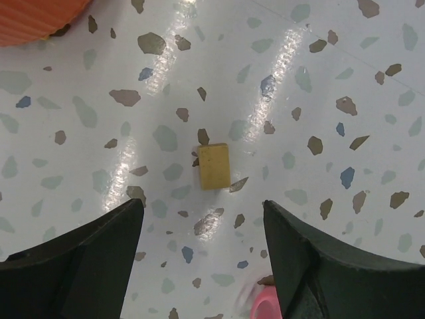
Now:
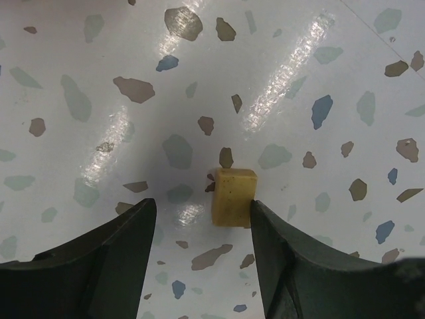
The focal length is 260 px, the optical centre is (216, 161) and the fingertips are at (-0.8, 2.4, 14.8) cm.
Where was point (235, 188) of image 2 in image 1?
[213, 157]
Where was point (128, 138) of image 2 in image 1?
[126, 135]
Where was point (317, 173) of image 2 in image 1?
[277, 137]
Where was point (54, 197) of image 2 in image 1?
[79, 189]
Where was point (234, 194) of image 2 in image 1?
[212, 162]
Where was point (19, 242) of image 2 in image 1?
[57, 231]
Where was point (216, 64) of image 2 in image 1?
[180, 68]
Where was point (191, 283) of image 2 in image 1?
[197, 247]
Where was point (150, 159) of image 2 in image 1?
[146, 148]
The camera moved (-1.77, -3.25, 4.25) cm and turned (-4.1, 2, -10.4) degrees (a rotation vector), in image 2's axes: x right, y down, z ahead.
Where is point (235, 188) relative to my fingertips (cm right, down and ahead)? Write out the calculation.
Match in image 1: (213, 157)
Lens distortion: small
With the camera's turn undone = (213, 157) rotated by (4.1, -2, 10.4) degrees = (206, 137)
Disparity in y = 137 - 188 = -51 px
Pixels from centre = 137 - 161 = -24 px
Depth = (focal length × move down - pixels from centre × move ahead) / disparity = (260 × (-3.25) - (-24) × 4.25) / (-51) = (-845 - (-102)) / (-51) = -743 / (-51) = 14.6 cm
Right of the camera = (x - centre x) × depth / focal length = (235 - 216) × 14.6 / 260 = 1.1 cm
Down from the camera = (y - centre y) × depth / focal length = (188 - 161) × 14.6 / 260 = 1.5 cm
From the fingertips = (right, down, depth) - fingertips = (1.1, 1.5, 14.6) - (-0.8, 2.4, 14.8) = (1.9, -0.9, -0.2) cm
Between the fingers? maybe
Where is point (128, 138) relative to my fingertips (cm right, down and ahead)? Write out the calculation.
Match in image 1: (126, 135)
Lens distortion: small
With the camera's turn undone = (126, 135) rotated by (4.1, -2, 10.4) degrees = (123, 99)
Disparity in y = 99 - 138 = -39 px
Pixels from centre = 99 - 161 = -62 px
Depth = (focal length × move down - pixels from centre × move ahead) / disparity = (260 × (-3.25) - (-62) × 4.25) / (-39) = (-845 - (-263.5)) / (-39) = -581.5 / (-39) = 14.9 cm
Right of the camera = (x - centre x) × depth / focal length = (128 - 216) × 14.9 / 260 = -5.0 cm
Down from the camera = (y - centre y) × depth / focal length = (138 - 161) × 14.9 / 260 = -1.3 cm
From the fingertips = (right, down, depth) - fingertips = (-5.0, -1.3, 14.9) - (-0.8, 2.4, 14.8) = (-4.2, -3.7, 0.1) cm
Between the fingers? no
